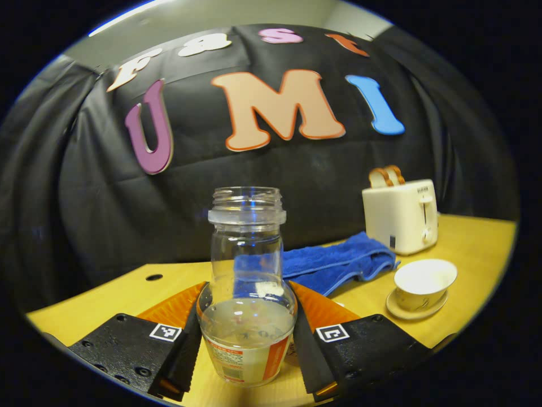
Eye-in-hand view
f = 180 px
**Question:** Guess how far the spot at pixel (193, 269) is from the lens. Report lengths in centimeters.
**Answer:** 48.6

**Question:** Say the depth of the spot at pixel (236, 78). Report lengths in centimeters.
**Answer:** 45.0

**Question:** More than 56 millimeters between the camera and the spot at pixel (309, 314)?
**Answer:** Yes

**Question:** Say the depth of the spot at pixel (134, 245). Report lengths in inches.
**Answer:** 20.3

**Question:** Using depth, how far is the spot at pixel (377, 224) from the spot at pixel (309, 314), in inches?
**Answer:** 16.4

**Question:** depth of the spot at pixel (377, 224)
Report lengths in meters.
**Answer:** 0.413

